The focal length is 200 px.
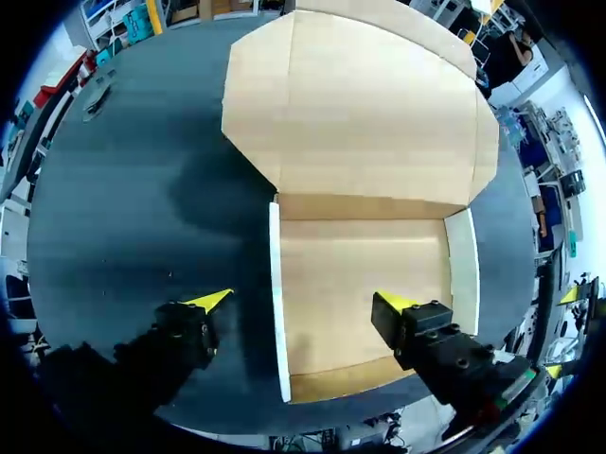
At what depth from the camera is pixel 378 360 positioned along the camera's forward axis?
0.462ft

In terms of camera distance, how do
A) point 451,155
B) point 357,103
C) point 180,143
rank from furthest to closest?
point 180,143
point 451,155
point 357,103

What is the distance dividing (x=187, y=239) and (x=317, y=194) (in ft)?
0.369

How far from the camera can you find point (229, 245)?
151mm

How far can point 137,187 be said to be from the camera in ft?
0.479

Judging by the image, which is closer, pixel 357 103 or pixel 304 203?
pixel 357 103

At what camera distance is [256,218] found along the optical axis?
0.159m

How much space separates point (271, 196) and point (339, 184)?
0.064 m

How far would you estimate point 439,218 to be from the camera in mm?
184

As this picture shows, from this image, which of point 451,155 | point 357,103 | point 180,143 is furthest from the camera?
point 180,143

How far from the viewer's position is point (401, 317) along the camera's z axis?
0.070 metres

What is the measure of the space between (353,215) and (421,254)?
88mm

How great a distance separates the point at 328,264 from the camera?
0.158 metres

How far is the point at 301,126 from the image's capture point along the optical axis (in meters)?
0.107

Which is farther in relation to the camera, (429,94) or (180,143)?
(180,143)

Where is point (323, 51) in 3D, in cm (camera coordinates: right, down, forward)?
(1.2, -10.6, 9.0)

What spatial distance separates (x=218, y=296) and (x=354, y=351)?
126 millimetres

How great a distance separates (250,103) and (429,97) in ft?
0.428

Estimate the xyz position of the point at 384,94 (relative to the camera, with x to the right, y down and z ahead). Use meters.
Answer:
(0.053, -0.085, 0.106)

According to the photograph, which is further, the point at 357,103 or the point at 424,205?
the point at 424,205

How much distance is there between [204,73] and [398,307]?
31.6 centimetres

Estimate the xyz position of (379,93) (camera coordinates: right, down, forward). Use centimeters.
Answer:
(4.9, -8.5, 10.5)

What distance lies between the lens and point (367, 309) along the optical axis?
155 mm
